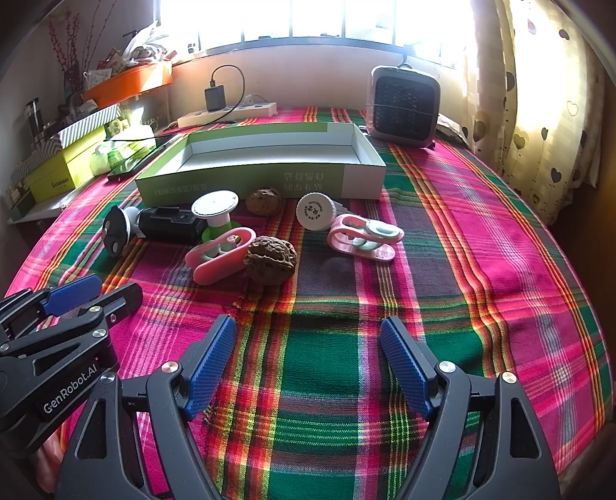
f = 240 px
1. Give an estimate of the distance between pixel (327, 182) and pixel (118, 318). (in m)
Just about 0.186 metres.
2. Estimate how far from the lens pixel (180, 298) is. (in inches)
Roughly 5.3 inches.
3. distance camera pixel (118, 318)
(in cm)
Roughly 9.8 centimetres from the viewpoint.
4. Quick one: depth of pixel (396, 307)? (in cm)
Close to 13.0 centimetres.
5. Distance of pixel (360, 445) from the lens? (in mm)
Looks like 78 millimetres.
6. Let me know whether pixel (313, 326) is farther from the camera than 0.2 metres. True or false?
false
